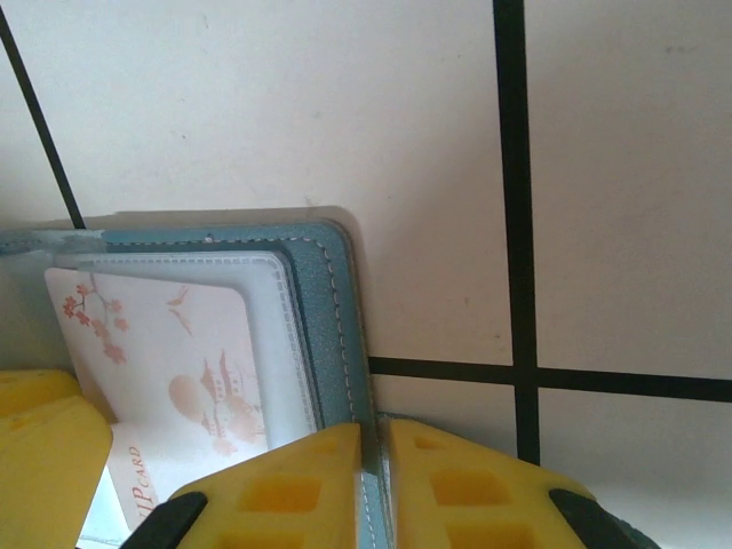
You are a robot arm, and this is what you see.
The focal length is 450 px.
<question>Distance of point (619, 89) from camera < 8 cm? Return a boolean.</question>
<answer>True</answer>
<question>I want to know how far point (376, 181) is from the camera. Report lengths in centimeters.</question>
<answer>Somewhere near 7.4 cm.</answer>
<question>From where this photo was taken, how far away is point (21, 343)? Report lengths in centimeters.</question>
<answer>Depth: 12.9 cm.</answer>
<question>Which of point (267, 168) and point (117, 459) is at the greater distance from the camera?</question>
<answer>Probably point (117, 459).</answer>
